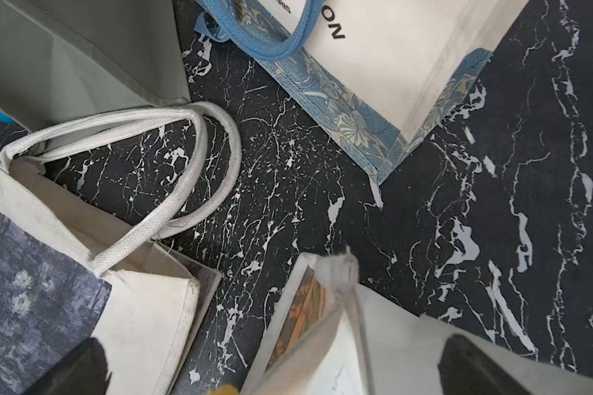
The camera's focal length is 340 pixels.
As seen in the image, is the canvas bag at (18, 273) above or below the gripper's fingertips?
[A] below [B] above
B
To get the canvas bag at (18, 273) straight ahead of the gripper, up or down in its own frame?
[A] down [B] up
A
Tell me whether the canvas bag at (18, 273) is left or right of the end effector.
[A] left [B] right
A
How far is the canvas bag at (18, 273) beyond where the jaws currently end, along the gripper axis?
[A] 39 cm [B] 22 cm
B
